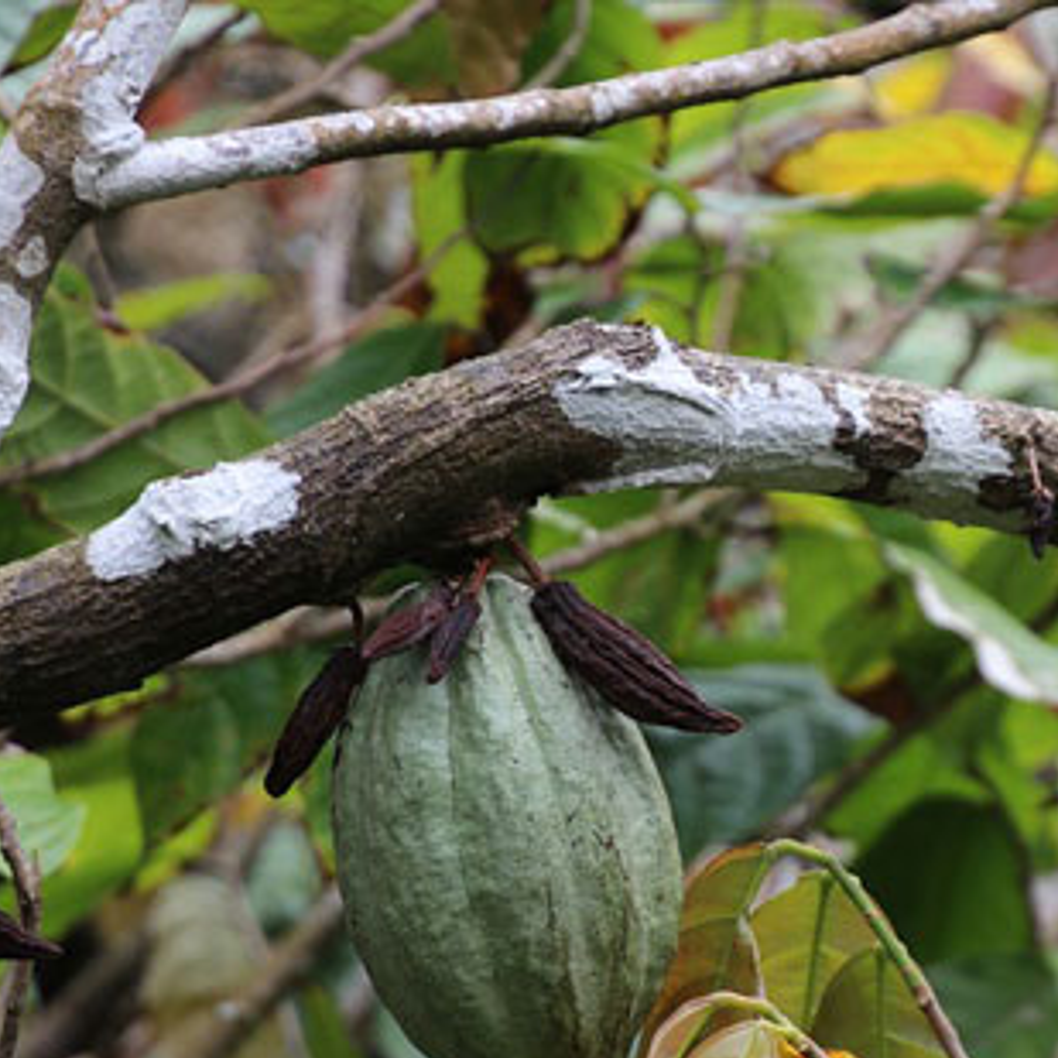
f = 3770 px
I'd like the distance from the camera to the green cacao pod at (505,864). about 108.5 cm
